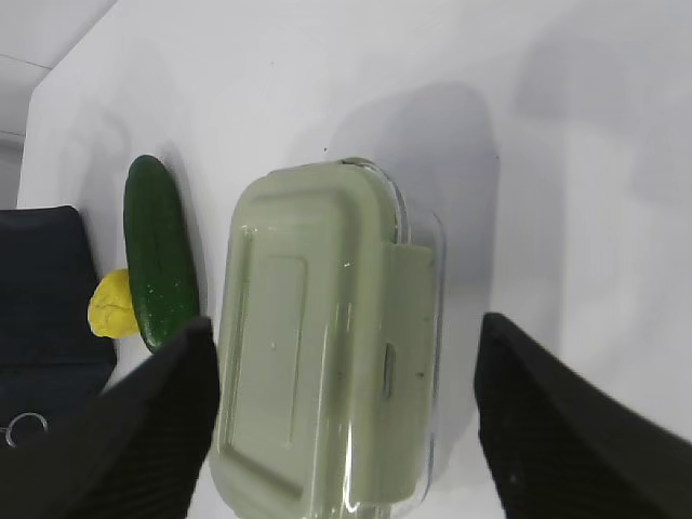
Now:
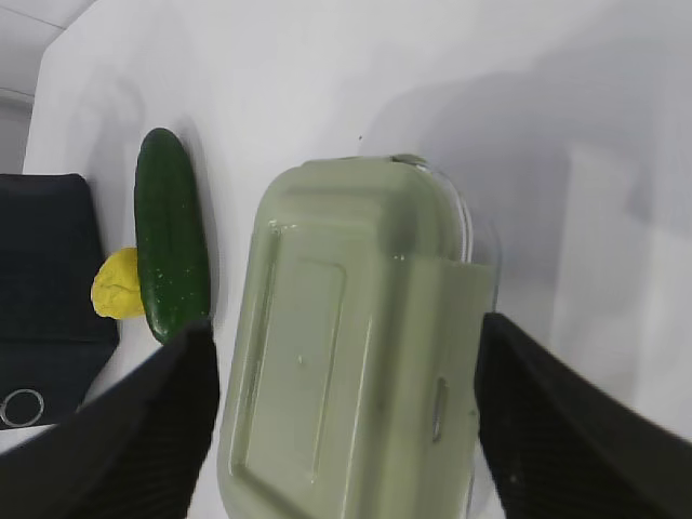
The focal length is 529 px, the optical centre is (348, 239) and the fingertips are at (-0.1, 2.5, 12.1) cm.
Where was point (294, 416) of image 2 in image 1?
[270, 395]
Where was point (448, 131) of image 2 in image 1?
[398, 138]
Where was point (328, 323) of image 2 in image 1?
[294, 309]
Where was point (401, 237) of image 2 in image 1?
[350, 227]
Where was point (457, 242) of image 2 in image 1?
[397, 227]
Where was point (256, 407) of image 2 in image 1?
[238, 399]
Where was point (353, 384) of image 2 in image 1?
[316, 359]
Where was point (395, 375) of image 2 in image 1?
[350, 345]
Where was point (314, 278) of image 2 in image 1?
[281, 272]
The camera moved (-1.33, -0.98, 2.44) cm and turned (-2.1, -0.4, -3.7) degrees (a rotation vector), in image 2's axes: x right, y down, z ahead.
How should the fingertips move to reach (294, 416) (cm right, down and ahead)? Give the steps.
Match in image 1: (270, 395)
Lens distortion: small
With the camera's turn undone = (270, 395) rotated by (2.1, 0.4, 3.7) degrees = (265, 369)
Disparity in y = 369 − 416 = -47 px
Pixels from centre = 369 − 239 = 130 px
Depth = (focal length × move down − pixels from centre × move ahead) ÷ disparity = (529 × (-0.98) − 130 × 2.44) ÷ (-47) = (-518.42 − 317.2) ÷ (-47) = -835.62 ÷ (-47) = 17.8 cm
Right of the camera = (x − centre x) × depth ÷ focal length = (294 − 348) × 17.8 ÷ 529 = -1.8 cm
Down from the camera = (y − centre y) × depth ÷ focal length = (416 − 239) × 17.8 ÷ 529 = 6.0 cm
Offset = (right, down, depth) − fingertips = (-1.8, 6.0, 17.8) − (-0.1, 2.5, 12.1) = (-1.7, 3.5, 5.7) cm
Between the fingers? no
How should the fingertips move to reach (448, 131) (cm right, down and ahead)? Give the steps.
Match in image 1: (398, 138)
Lens distortion: small
With the camera's turn undone = (398, 138) rotated by (2.1, 0.4, 3.7) degrees = (409, 121)
Disparity in x = 409 − 448 = -39 px
Pixels from centre = 409 − 348 = 61 px
Depth = (focal length × move right − pixels from centre × move ahead) ÷ disparity = (529 × (-1.33) − 61 × 2.44) ÷ (-39) = (-703.57 − 148.84) ÷ (-39) = -852.41 ÷ (-39) = 21.9 cm
Right of the camera = (x − centre x) × depth ÷ focal length = (448 − 348) × 21.9 ÷ 529 = 4.1 cm
Down from the camera = (y − centre y) × depth ÷ focal length = (131 − 239) × 21.9 ÷ 529 = -4.5 cm
Offset = (right, down, depth) − fingertips = (4.1, -4.5, 21.9) − (-0.1, 2.5, 12.1) = (4.2, -7.0, 9.8) cm
Between the fingers? no
